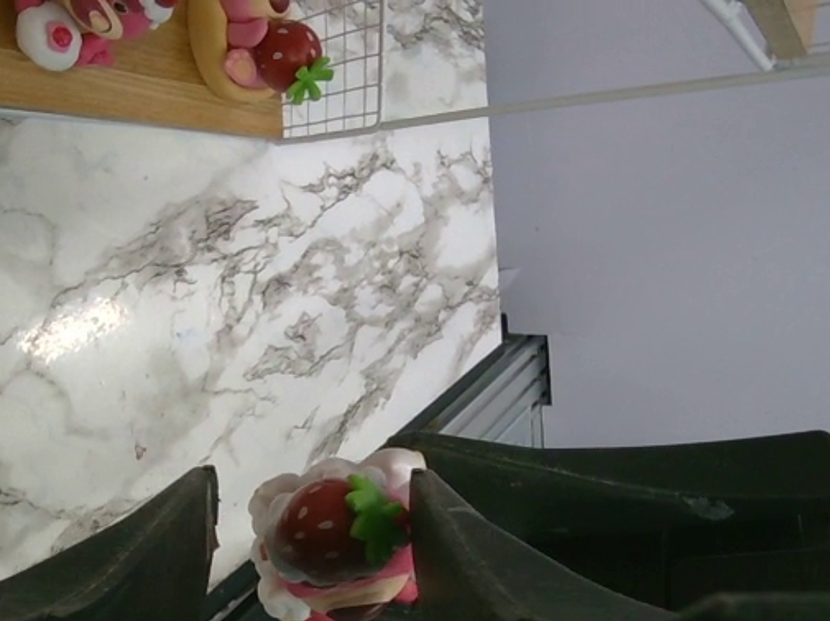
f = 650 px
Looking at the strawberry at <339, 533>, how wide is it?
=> 0.9 inches
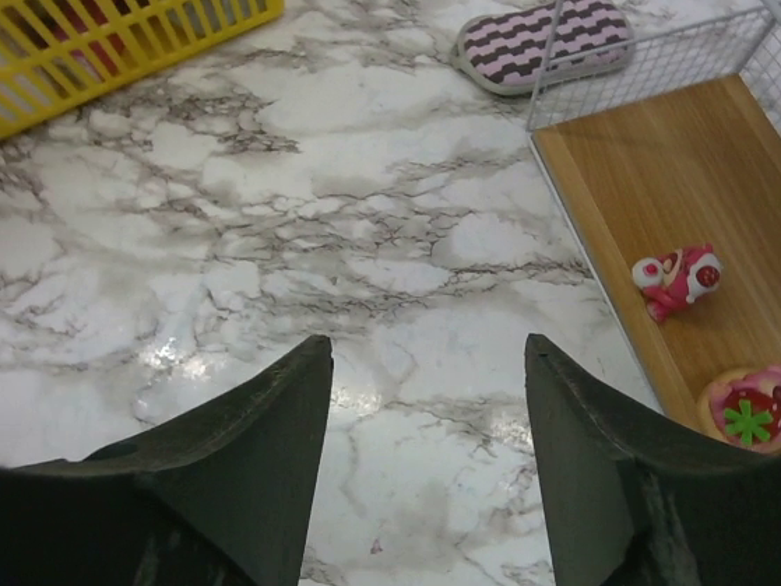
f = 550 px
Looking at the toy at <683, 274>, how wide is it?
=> 1.3 inches
